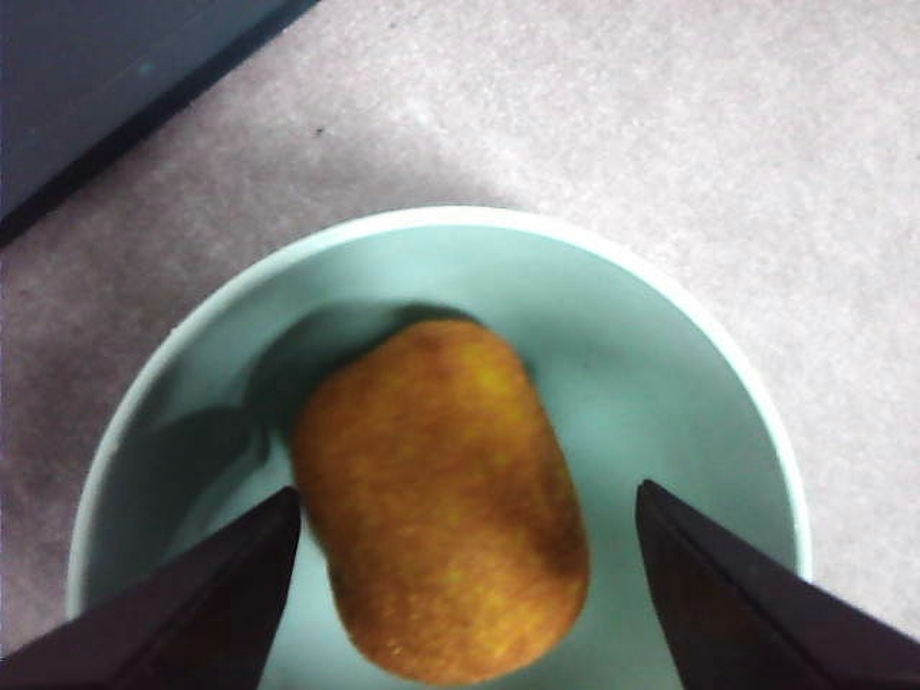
<question>how far is the hand from the bowl at (650, 394) at the finger tips</question>
<answer>1.8 inches</answer>
<question>How far is the dull brown oval fruit at (433, 473) laterally from where the fingertips are?</question>
<answer>0.3 inches left</answer>
<question>please estimate depth for the dull brown oval fruit at (433, 473)</question>
<answer>4.6 inches</answer>
